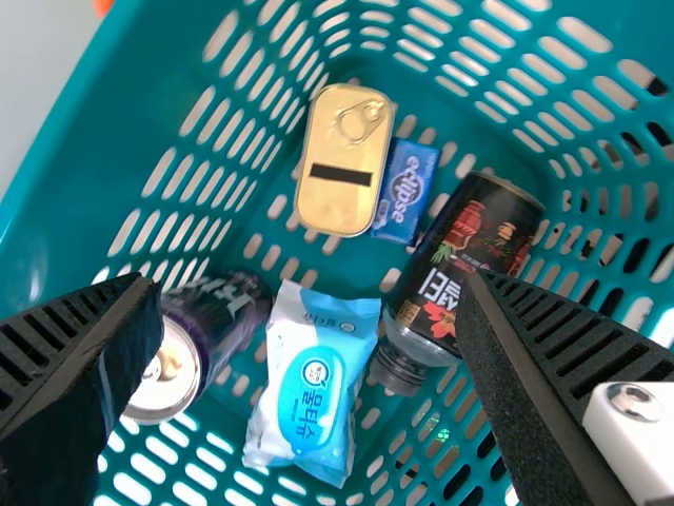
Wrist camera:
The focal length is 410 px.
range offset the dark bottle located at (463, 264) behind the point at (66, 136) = 14 cm.
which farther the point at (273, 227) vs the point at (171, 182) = The point at (273, 227).
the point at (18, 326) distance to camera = 8 cm.
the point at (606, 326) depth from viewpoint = 8 cm.
